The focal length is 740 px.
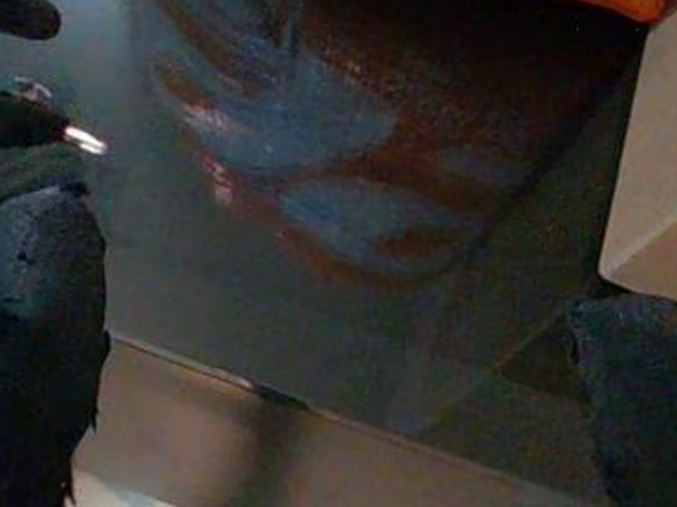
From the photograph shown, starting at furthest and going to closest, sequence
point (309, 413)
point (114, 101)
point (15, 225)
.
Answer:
point (114, 101)
point (309, 413)
point (15, 225)

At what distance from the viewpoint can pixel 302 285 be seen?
27.3cm

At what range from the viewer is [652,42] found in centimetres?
33.4

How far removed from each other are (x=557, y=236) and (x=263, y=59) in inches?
5.67

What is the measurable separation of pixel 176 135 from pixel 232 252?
0.190 feet

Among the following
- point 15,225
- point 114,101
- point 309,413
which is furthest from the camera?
point 114,101

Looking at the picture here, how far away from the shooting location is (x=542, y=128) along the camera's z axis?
319 mm

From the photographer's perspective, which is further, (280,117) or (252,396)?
(280,117)

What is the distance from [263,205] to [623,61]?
0.588 ft

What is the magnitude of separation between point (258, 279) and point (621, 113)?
176 millimetres

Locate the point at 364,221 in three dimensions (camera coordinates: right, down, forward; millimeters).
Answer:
(9, -12, 288)

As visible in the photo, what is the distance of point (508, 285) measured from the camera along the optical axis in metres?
0.283

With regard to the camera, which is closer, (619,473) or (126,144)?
(619,473)

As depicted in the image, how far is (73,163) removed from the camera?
283 millimetres

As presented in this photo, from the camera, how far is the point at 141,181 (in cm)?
28.3

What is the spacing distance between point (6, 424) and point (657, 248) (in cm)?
24.0

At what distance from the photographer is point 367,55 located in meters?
0.327

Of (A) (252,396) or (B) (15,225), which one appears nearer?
(B) (15,225)

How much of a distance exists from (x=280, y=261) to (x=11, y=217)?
0.641ft

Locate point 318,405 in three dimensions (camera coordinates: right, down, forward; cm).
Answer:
(-0.7, 5.2, 25.5)

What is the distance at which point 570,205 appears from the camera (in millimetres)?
303

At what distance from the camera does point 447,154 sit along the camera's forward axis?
1.009 feet

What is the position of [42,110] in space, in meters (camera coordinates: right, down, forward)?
(-0.117, -0.057, 0.284)
